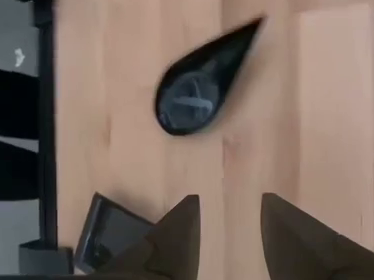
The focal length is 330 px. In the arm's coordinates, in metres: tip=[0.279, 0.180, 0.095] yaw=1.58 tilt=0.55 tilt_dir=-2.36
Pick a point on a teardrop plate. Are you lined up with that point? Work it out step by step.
Teardrop plate: at (202, 74)
Where the gripper would land: (282, 186)
Offset right in the picture ≈ -0.046 m
Offset up in the picture ≈ 0.069 m
Picture right, in the arm's axes = (cos(yaw), sin(yaw)) = (cos(1.58), sin(1.58)) = (-0.009, 1.000)
Picture up, in the arm's axes = (-sin(yaw), cos(yaw)) = (-1.000, -0.009)
Move = offset right * picture right + offset up * picture up = -0.046 * (-0.009, 1.000) + 0.069 * (-1.000, -0.009) = (-0.069, -0.047) m
Goal = tip + move = (0.279, 0.180) + (-0.069, -0.047) = (0.210, 0.133) m
Distance to move = sqrt((-0.069)^2 + (-0.047)^2) = 0.083 m
Lined up (within 0.02 m)? 0.083 >= 0.02, so no
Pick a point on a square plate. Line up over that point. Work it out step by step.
Square plate: at (106, 232)
Where the gripper would land: (282, 186)
Offset right in the picture ≈ -0.122 m
Offset up in the picture ≈ -0.036 m
Picture right, in the arm's axes = (cos(yaw), sin(yaw)) = (cos(1.58), sin(1.58)) = (-0.009, 1.000)
Picture up, in the arm's axes = (-sin(yaw), cos(yaw)) = (-1.000, -0.009)
Move = offset right * picture right + offset up * picture up = -0.122 * (-0.009, 1.000) + (-0.036) * (-1.000, -0.009) = (0.037, -0.122) m
Goal = tip + move = (0.279, 0.180) + (0.037, -0.122) = (0.316, 0.058) m
Distance to move = sqrt(0.037^2 + (-0.122)^2) = 0.127 m
Lined up to begin with (within 0.02 m)? 0.127 >= 0.02, so no
